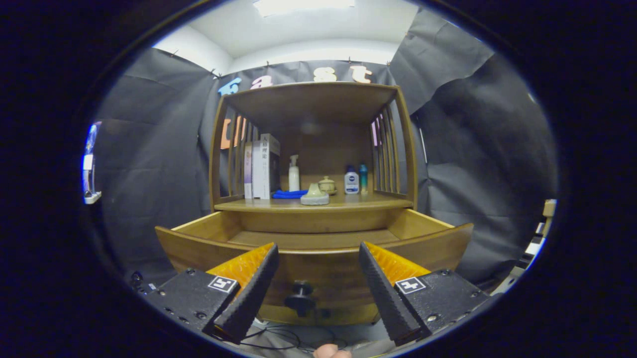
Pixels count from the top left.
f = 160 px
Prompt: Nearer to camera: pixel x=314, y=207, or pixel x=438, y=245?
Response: Pixel x=438, y=245

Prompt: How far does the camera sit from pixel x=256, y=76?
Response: Roughly 105 centimetres

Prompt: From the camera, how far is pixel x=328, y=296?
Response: Roughly 16 centimetres

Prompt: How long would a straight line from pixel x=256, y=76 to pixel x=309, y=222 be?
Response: Roughly 149 centimetres

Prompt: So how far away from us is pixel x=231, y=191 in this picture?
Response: Roughly 46 centimetres

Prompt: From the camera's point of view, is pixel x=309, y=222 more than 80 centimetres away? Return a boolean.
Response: False

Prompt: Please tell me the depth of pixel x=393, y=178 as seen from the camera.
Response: Roughly 49 centimetres

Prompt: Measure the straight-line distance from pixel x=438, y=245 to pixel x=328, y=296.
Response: Roughly 17 centimetres

